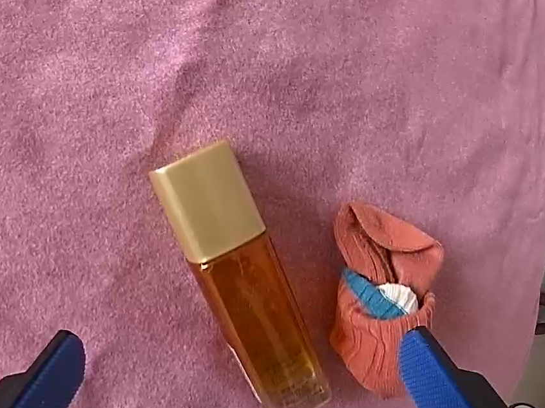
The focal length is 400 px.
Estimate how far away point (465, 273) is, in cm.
22.5
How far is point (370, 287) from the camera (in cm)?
15.6
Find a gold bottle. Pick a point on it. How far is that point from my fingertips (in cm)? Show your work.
Where the fingertips would meet: at (241, 327), depth: about 13.1 cm
Gold bottle: at (206, 198), depth: about 12.8 cm
Ahead = object depth - fingertip depth = 12.8 - 13.1 = -0.3 cm
Right of the fingertips: about -1.1 cm
Down from the fingertips: about -4.3 cm
Straight-line distance = sqrt(ahead^2 + right^2 + down^2) = sqrt((-0.3)^2 + (-1.1)^2 + (-4.3)^2) = 4.4 cm
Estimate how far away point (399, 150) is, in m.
0.192
